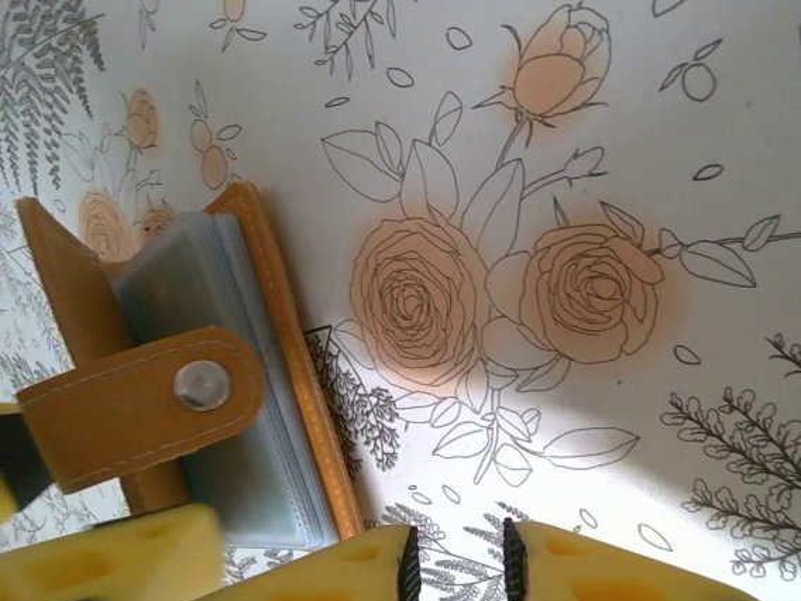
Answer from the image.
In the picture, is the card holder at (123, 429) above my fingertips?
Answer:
yes
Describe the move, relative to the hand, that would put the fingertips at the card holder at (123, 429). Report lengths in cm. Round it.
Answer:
left 6 cm / up 1 cm / forward 2 cm
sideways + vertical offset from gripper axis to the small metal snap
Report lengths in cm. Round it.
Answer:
left 5 cm / up 2 cm
